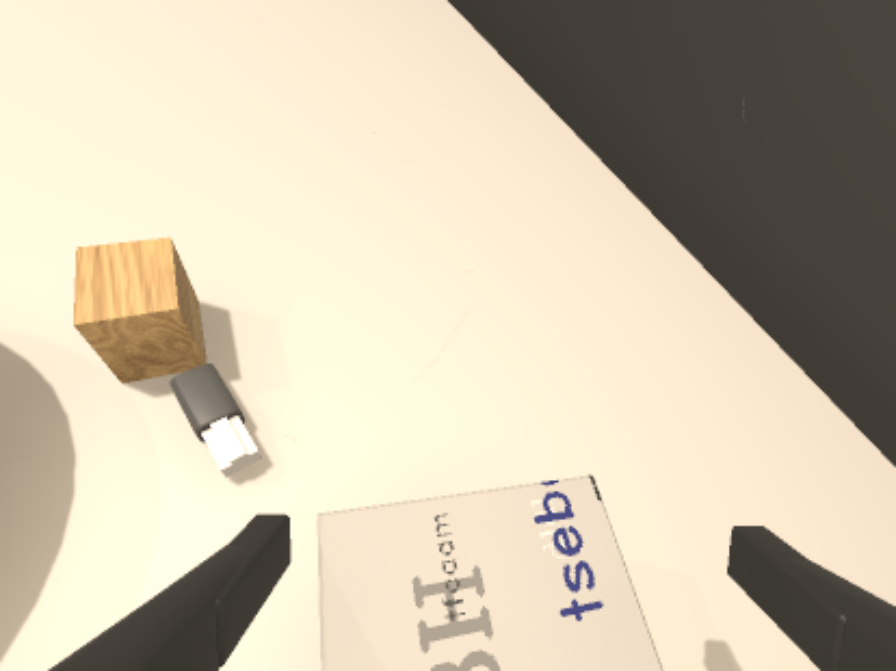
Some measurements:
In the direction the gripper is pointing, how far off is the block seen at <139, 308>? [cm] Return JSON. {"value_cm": 5.6}
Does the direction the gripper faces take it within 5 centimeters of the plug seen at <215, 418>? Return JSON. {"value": false}
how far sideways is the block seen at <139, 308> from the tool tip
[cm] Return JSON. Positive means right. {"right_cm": -10.6}
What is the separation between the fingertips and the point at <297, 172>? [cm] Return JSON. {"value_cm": 22.0}
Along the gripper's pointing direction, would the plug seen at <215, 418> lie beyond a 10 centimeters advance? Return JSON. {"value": false}
